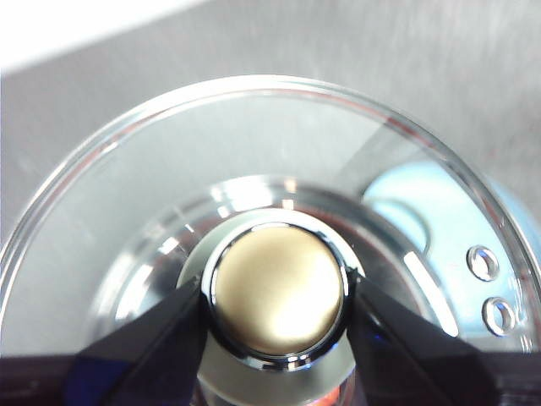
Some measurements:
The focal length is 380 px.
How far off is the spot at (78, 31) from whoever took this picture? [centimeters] 59.2 centimeters
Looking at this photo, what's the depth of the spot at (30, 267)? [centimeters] 42.0 centimeters
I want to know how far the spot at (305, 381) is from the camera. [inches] 4.4 inches
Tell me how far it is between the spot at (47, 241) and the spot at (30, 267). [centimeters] 3.3 centimeters
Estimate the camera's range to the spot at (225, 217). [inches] 8.1 inches
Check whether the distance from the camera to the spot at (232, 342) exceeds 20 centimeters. no
